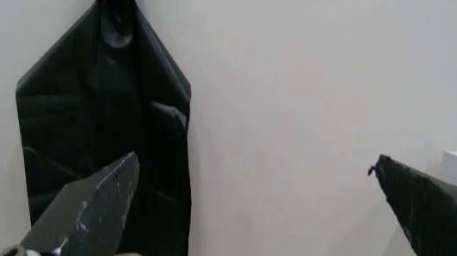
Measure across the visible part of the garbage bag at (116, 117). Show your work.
Real span ≈ 26.0 cm
Opposite edges: (19, 117), (188, 117)
Span in pixels = 188 - 19 = 169 px
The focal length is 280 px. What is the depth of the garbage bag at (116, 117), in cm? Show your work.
Depth = focal length * real span / span in pixels = 280 * 26.0 / 169 = 43.1 cm
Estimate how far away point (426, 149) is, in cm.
51.8
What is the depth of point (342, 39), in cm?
48.1
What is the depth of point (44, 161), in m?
0.446
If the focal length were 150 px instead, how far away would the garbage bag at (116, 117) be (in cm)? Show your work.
Depth = focal length * real span / span in pixels = 150 * 26.0 / 169 = 23.1 cm
